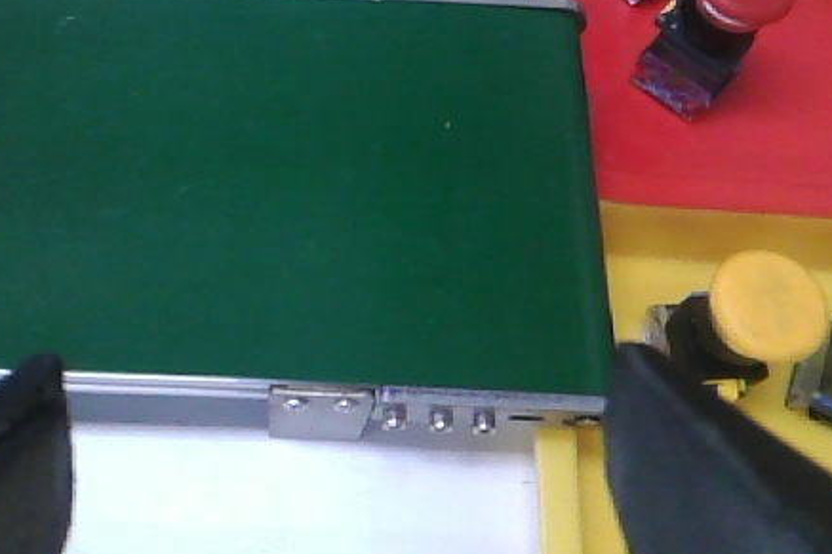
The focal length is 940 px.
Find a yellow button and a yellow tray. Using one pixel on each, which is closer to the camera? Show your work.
Yellow button: at (766, 301), depth ≈ 30.0 cm
Yellow tray: at (665, 252), depth ≈ 38.2 cm
Comparison: 30.0 < 38.2
Closer: yellow button
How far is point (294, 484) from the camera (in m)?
0.338
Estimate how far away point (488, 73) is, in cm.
34.3
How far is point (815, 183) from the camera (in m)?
0.404
